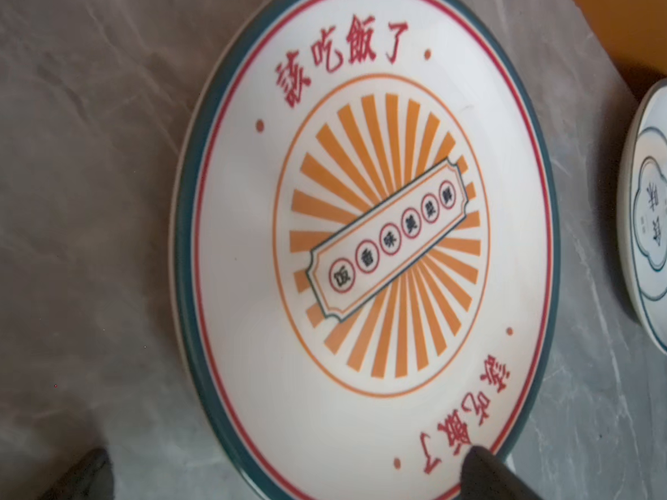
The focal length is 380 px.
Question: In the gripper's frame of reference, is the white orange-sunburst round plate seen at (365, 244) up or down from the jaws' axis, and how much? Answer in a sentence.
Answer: The gripper should go 0.029 meters up.

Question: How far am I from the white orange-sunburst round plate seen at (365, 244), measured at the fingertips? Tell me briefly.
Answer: 0.074 meters from the fingertips.

